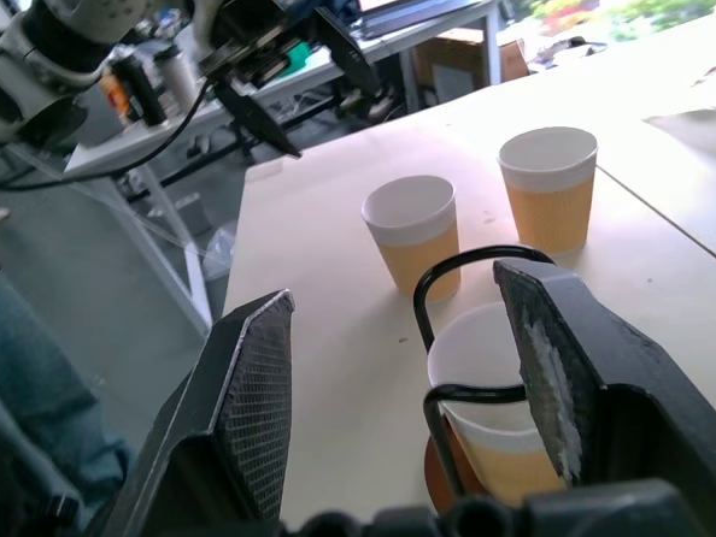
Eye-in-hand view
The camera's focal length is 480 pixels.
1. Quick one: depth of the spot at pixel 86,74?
The camera is 14 in from the spot at pixel 86,74.
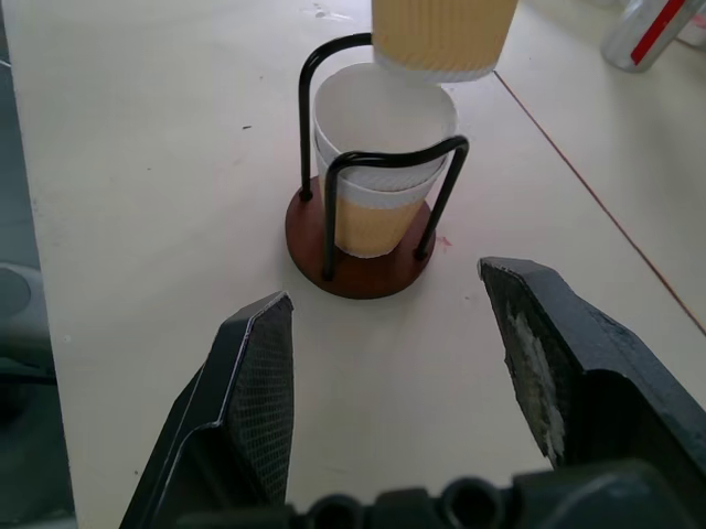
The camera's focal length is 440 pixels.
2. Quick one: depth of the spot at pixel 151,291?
The camera is 11 in from the spot at pixel 151,291.
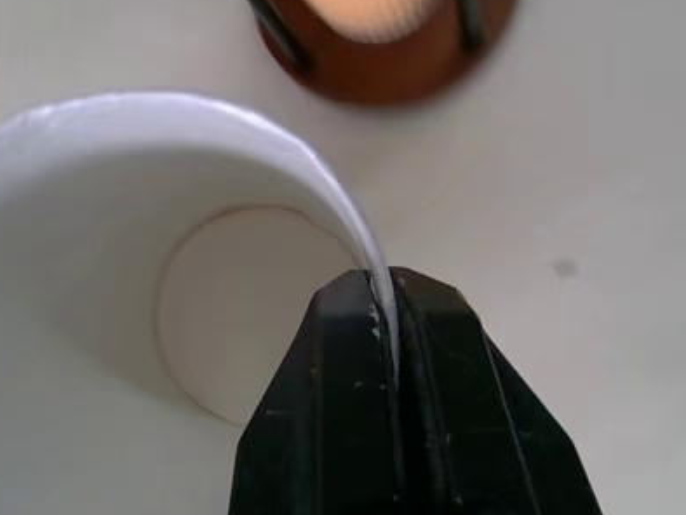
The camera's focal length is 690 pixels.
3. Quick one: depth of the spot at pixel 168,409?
The camera is 6 in from the spot at pixel 168,409.
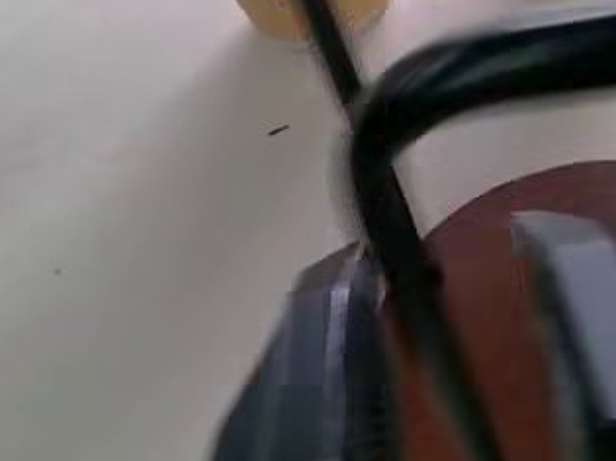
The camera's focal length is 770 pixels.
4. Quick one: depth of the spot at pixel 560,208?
The camera is 7 in from the spot at pixel 560,208.
